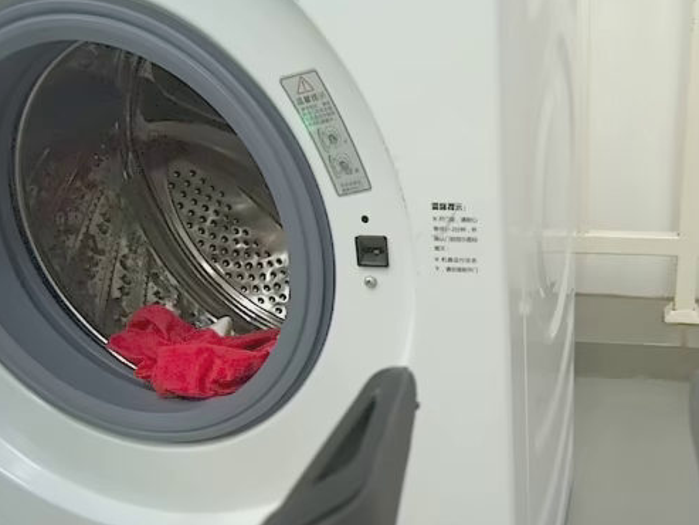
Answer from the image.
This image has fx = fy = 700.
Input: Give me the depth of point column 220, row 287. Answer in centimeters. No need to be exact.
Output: 101 centimeters
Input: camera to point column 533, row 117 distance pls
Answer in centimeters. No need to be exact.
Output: 50 centimeters
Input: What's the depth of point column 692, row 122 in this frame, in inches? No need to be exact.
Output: 47 inches
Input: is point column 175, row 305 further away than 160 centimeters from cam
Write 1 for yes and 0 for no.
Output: 0
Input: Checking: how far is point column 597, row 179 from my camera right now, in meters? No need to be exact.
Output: 1.36 meters
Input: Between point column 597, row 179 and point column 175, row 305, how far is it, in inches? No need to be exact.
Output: 33 inches
